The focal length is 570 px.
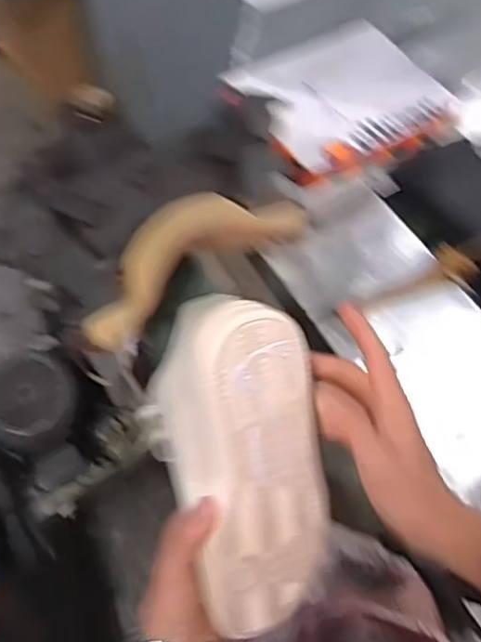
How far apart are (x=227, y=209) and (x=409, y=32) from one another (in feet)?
2.767

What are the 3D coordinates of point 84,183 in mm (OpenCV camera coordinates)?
(-128, -114, 440)

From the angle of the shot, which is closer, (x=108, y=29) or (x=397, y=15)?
(x=397, y=15)

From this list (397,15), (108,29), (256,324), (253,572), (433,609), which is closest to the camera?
(256,324)

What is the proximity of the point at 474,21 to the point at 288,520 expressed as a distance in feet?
2.962

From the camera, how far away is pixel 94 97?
17.38 inches

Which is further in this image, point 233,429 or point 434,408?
point 434,408

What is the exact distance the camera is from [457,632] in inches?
22.84

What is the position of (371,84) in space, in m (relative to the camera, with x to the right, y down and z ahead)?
(0.213, -0.389, 0.899)

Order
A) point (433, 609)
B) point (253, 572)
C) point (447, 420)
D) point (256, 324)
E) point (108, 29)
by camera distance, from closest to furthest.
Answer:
point (256, 324), point (253, 572), point (433, 609), point (447, 420), point (108, 29)

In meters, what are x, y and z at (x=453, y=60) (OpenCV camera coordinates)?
(0.399, -0.494, 1.050)

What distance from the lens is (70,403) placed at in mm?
990

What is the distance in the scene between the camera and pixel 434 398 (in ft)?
2.795

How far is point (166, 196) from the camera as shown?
459mm

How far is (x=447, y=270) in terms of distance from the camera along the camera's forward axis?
0.898 metres

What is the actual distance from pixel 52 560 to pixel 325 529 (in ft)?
3.004

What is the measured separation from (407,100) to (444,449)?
1.684 feet

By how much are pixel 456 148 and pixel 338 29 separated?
277 millimetres

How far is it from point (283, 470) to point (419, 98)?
2.248 ft

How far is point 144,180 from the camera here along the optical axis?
17.95 inches

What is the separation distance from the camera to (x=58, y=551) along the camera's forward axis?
1225 millimetres

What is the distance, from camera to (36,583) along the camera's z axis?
4.024 feet

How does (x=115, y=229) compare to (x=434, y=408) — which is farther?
(x=434, y=408)
